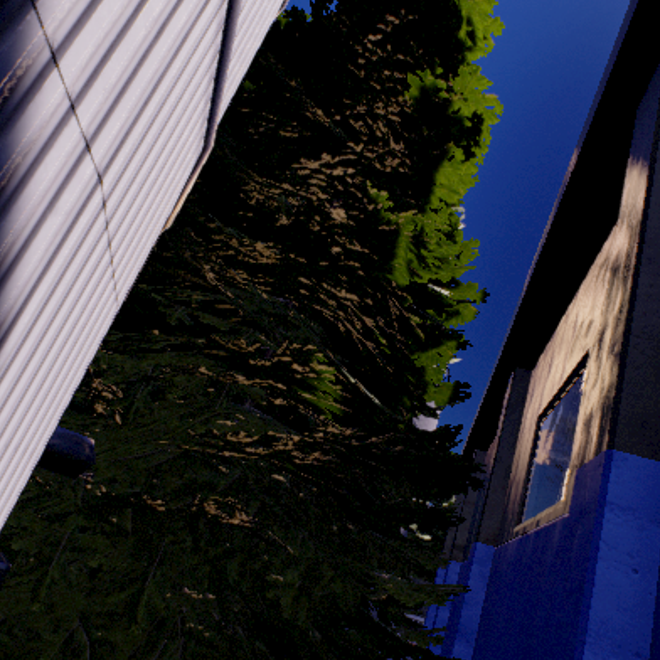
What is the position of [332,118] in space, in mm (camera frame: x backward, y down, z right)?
(-8760, -3302, 89)

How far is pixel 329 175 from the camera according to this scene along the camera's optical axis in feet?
27.6

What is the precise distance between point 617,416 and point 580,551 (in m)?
1.19

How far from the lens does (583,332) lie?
9.21 metres

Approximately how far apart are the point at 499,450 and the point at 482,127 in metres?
8.72

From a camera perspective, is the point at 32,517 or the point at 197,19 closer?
the point at 197,19

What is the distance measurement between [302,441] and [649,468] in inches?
114

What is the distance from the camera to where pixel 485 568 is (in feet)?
42.3

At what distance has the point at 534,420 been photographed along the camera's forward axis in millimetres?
12137

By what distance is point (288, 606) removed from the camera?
15.3 feet

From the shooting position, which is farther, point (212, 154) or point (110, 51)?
point (212, 154)

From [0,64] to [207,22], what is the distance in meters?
1.46

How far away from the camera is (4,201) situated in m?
1.59

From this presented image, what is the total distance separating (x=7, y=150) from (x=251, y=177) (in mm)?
6779

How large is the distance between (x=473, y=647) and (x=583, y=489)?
9.66 m

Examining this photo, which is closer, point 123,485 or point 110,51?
point 110,51

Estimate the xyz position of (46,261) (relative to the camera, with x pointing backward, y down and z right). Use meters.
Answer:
(-1.92, -0.22, -0.95)

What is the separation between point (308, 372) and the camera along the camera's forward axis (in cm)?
512

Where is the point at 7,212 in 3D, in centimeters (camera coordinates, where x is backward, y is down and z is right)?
(-162, -32, -90)

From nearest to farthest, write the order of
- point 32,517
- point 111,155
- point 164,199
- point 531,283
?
point 111,155
point 164,199
point 32,517
point 531,283

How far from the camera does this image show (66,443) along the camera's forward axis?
448 centimetres

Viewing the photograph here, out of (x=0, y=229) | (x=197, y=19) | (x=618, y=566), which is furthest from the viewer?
(x=618, y=566)

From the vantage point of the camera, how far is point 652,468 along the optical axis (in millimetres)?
4206
